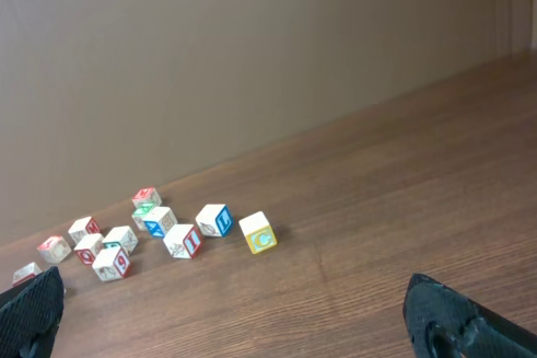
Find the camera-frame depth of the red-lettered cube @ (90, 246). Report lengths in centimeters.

I'd say 48.5 centimeters.

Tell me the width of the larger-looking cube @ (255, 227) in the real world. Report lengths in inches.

Just about 1.2 inches.

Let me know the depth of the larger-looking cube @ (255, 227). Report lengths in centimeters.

Depth: 38.6 centimeters.

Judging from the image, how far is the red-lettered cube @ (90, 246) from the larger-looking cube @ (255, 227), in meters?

Approximately 0.246 meters.

